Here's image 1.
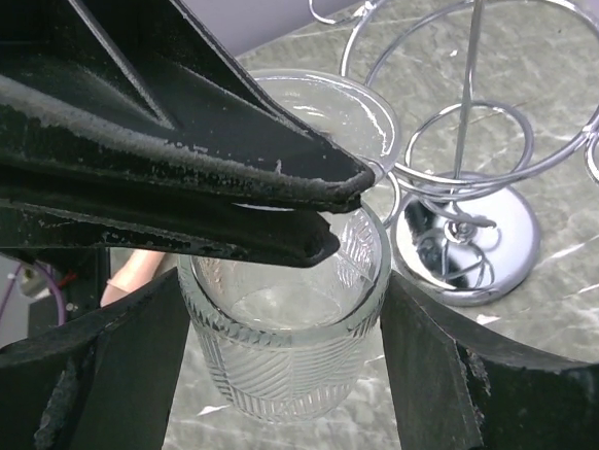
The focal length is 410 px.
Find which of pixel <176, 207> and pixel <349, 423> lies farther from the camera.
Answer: Pixel <349, 423>
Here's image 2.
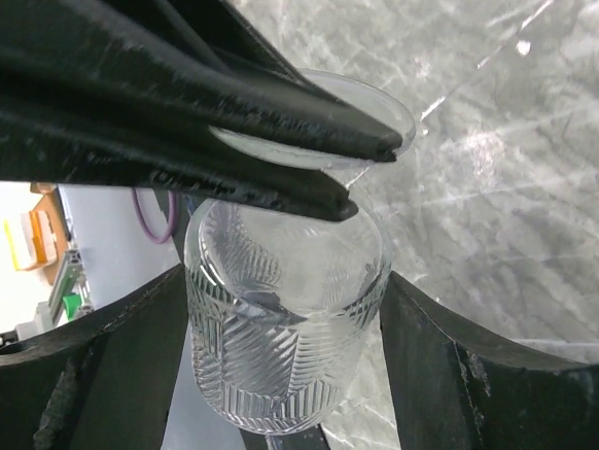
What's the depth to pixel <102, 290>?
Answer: 68.7 centimeters
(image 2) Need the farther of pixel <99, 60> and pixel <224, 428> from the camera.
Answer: Pixel <224, 428>
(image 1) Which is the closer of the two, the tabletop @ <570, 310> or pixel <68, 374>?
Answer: Pixel <68, 374>
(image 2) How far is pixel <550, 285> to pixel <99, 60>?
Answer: 20.4 centimeters
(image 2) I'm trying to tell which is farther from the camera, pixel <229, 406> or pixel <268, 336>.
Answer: Pixel <229, 406>
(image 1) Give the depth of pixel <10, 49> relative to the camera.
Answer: 7.9 centimeters
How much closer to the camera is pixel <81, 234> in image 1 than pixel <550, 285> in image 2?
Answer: 11.5 centimeters
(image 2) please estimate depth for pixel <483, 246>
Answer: 21.2 centimeters
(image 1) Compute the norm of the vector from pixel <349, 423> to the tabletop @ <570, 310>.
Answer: 23.6 centimeters
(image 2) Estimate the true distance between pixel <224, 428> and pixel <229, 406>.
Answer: 32.2 centimeters
